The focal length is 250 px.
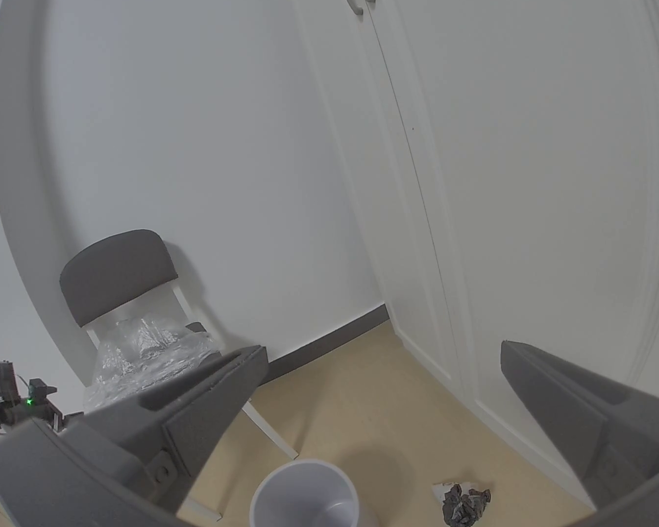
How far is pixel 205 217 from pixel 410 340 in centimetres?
82.5

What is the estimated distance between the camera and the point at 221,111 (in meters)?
0.763

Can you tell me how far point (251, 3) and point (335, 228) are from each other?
95.2 cm

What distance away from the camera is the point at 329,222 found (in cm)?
99.1

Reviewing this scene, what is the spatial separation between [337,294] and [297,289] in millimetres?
173

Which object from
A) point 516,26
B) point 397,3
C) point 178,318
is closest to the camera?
point 516,26

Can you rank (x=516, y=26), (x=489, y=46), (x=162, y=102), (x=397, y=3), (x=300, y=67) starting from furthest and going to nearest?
(x=300, y=67) → (x=162, y=102) → (x=397, y=3) → (x=489, y=46) → (x=516, y=26)

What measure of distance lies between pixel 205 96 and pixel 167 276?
2.016 ft

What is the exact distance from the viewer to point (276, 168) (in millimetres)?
876

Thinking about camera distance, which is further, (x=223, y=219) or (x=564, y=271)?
(x=223, y=219)

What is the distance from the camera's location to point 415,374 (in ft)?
2.842

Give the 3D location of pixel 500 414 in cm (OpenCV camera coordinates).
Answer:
(36.4, 36.1, 45.3)

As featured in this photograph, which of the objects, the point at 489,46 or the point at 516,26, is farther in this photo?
the point at 489,46

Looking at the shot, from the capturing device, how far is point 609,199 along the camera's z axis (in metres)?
0.120

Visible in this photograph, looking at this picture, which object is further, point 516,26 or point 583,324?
point 583,324

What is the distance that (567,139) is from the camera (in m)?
0.134

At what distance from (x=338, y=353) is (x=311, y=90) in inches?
43.12

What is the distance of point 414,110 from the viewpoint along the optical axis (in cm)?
30.6

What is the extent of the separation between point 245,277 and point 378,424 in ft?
2.255

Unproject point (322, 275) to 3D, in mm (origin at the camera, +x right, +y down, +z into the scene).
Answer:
(-30, 47, 1049)

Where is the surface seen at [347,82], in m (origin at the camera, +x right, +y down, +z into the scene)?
(0.025, -0.379, 0.450)

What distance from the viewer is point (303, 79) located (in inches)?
31.14

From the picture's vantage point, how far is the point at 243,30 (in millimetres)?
671
